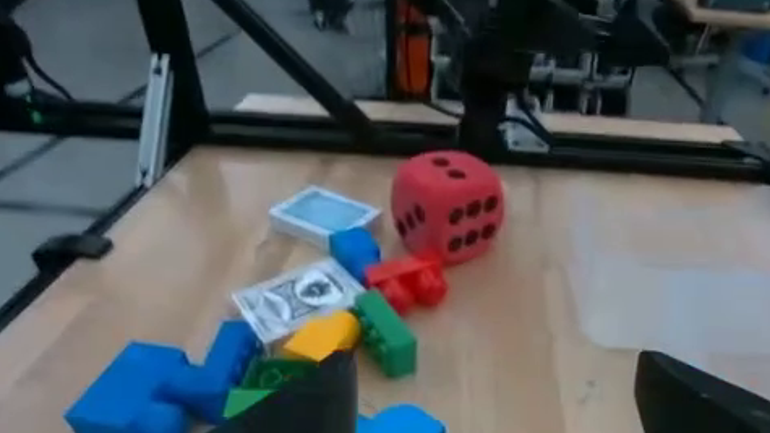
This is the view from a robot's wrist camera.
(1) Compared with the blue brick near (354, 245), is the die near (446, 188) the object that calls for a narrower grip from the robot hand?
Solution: No
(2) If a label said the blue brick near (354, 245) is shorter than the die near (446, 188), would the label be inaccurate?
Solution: No
